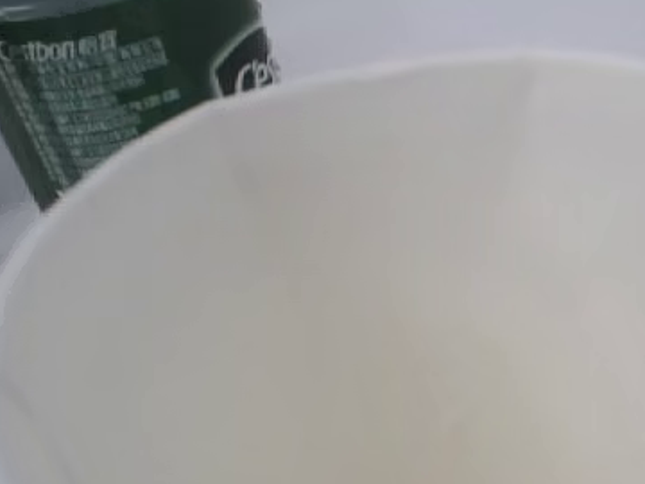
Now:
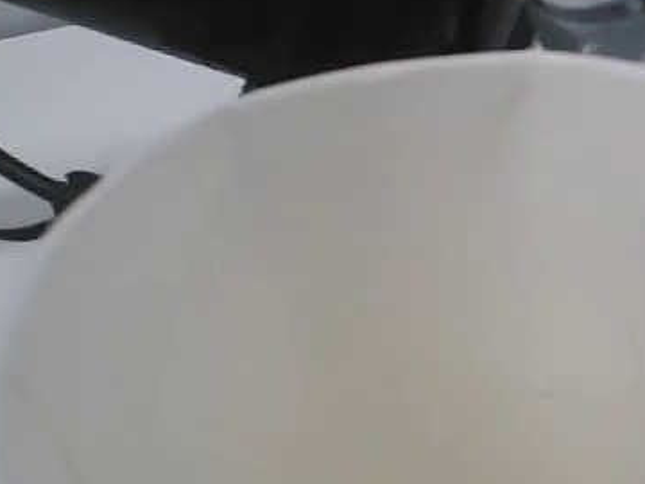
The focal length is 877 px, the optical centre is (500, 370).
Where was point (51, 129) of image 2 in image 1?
out of view
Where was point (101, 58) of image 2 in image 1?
out of view
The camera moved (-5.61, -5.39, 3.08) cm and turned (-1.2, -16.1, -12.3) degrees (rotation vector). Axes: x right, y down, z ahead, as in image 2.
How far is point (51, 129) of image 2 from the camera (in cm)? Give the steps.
Same point in image 1: out of view, so can't triangulate
Estimated depth ≈ 45.7 cm
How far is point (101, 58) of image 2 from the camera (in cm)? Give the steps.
Same point in image 1: out of view, so can't triangulate
Estimated depth ≈ 54.7 cm
